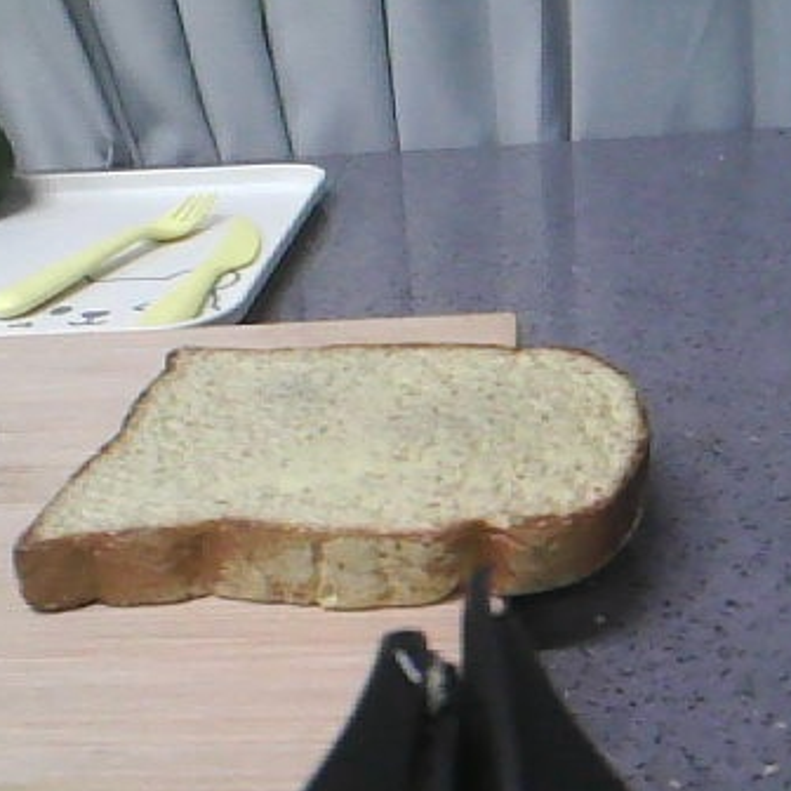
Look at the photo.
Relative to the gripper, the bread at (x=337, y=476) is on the left.
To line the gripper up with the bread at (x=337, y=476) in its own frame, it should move 2.7cm to the left and 4.4cm down.
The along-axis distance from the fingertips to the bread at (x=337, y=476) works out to 15.3cm.
